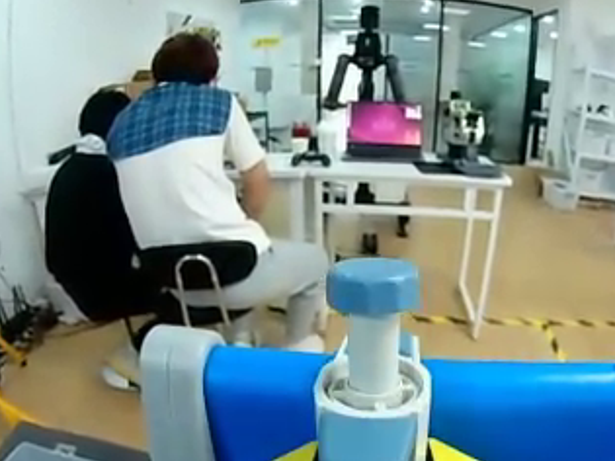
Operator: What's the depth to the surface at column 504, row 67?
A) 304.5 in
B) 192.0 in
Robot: B) 192.0 in
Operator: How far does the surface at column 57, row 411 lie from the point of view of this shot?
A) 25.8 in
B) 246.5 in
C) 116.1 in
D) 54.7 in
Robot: D) 54.7 in
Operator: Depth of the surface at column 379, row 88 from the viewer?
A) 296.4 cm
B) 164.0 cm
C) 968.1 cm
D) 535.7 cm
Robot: A) 296.4 cm
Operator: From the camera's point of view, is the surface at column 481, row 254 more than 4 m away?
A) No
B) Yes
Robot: A) No
